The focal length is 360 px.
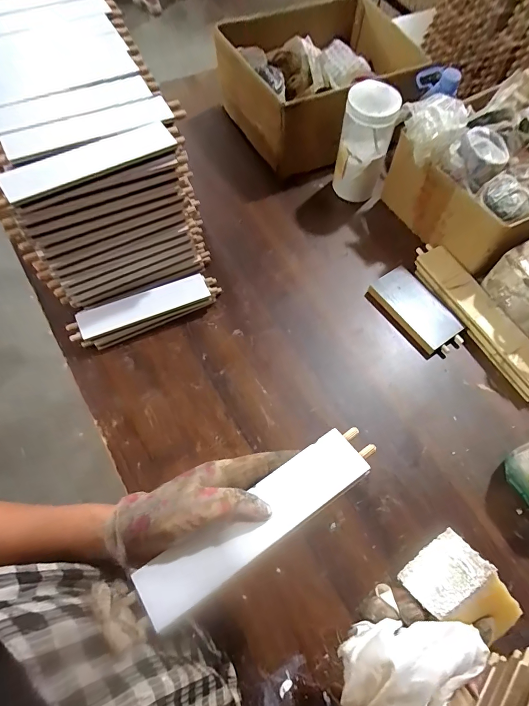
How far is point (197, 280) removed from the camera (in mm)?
602

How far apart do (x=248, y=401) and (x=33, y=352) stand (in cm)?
124.6

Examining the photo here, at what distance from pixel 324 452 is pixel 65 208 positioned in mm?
413

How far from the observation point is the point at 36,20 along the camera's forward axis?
622mm

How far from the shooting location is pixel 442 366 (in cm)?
55.9

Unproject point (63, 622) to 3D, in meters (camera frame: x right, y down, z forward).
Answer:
(-0.114, 0.155, 0.195)

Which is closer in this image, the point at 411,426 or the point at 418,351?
the point at 411,426

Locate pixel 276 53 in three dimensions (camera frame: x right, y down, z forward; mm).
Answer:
(32, -545, 800)

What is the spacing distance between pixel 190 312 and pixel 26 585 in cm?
43.3

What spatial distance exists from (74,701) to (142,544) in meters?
0.09

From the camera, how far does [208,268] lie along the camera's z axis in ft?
2.14

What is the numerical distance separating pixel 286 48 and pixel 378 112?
0.981 feet

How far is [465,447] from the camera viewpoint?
48.8cm

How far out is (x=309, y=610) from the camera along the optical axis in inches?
15.51

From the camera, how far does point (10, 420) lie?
4.410 ft

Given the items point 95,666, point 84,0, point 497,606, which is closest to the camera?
point 95,666

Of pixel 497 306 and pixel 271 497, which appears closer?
pixel 271 497

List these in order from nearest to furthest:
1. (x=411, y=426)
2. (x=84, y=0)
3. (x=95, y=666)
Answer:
(x=95, y=666), (x=411, y=426), (x=84, y=0)

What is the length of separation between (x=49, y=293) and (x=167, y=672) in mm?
552

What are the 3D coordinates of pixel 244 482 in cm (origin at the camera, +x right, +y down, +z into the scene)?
(-1.5, 10.6, 27.9)

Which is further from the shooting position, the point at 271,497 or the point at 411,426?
the point at 411,426

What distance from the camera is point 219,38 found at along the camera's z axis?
793mm

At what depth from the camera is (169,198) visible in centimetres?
53.1
